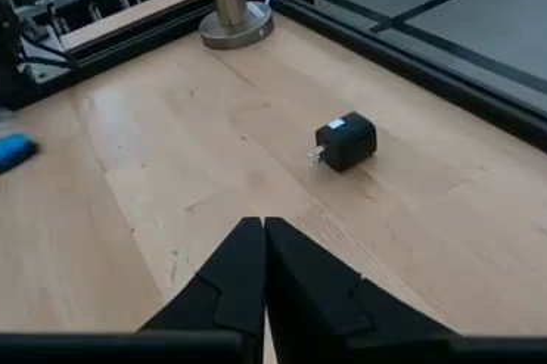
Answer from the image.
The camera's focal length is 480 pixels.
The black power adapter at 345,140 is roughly 2.1 in across.
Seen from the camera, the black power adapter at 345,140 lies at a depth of 14.8 in.
